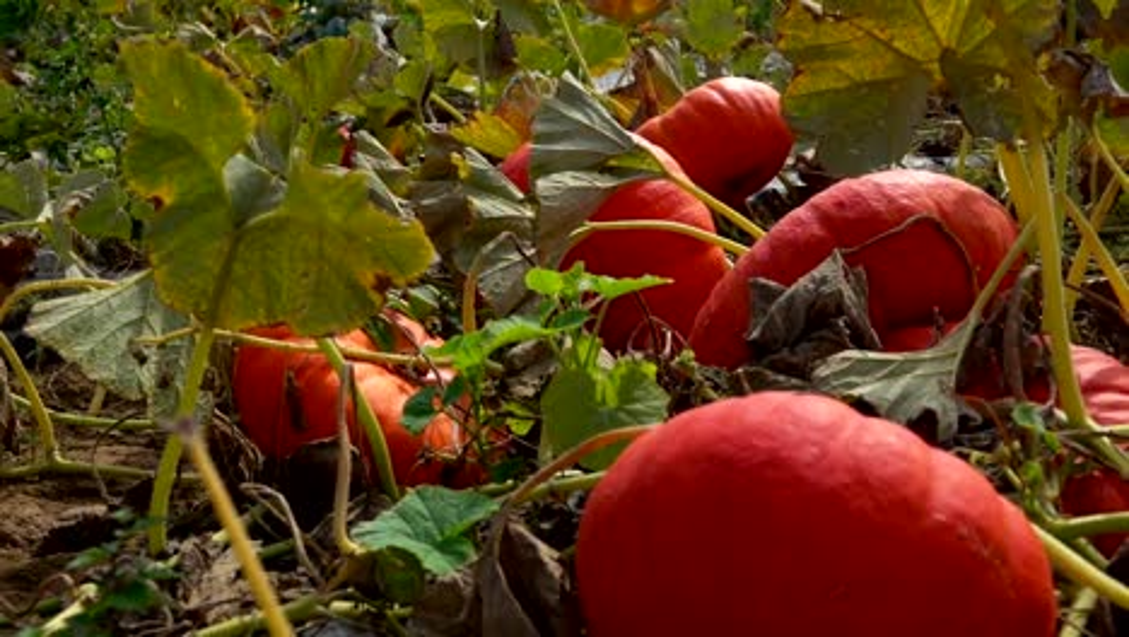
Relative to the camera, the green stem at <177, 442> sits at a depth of 2.438 meters.
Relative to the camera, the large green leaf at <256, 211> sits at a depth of 2.352 meters.
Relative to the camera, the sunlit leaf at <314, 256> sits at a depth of 2.383 meters.
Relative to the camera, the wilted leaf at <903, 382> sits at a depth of 2.413 meters.
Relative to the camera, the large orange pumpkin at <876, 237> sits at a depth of 2.740 meters.
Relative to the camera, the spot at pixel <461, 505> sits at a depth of 2.295 meters.
